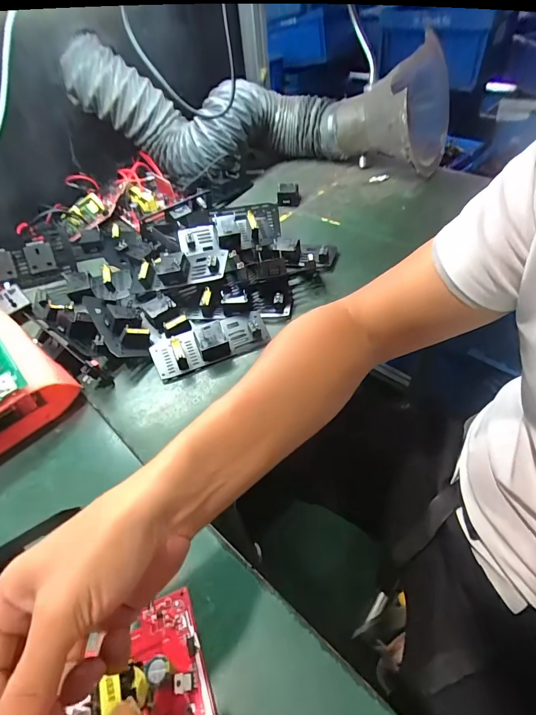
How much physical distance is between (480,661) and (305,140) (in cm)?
86.0

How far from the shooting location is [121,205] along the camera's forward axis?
680 mm

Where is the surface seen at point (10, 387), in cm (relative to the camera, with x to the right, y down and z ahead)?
(-25.8, 3.0, 37.1)

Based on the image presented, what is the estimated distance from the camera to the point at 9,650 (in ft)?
0.601

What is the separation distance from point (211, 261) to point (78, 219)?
0.324 m

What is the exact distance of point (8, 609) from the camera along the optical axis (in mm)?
182

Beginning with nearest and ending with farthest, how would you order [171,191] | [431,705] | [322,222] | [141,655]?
[141,655] < [431,705] < [322,222] < [171,191]

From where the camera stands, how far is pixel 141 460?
37.4 cm

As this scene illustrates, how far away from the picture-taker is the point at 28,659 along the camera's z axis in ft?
0.523

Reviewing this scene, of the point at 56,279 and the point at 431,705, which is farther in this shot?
the point at 56,279

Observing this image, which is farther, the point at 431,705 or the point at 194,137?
the point at 194,137

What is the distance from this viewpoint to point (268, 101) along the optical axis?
0.718 meters

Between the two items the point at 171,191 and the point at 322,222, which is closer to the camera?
the point at 322,222

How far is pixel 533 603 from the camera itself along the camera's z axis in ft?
1.124

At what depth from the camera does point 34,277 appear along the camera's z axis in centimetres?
57.9

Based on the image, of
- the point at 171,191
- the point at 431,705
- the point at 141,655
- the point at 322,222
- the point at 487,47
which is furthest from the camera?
the point at 487,47

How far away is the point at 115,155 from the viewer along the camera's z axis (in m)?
0.757

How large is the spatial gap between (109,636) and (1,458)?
0.279 meters

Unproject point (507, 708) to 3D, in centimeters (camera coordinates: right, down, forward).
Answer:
(23.6, 34.5, 36.6)

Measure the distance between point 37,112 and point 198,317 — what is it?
0.500m

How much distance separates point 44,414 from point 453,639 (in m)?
0.507

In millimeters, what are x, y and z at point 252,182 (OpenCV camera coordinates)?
(-32, -357, 759)

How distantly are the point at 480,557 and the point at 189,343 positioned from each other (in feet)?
1.324
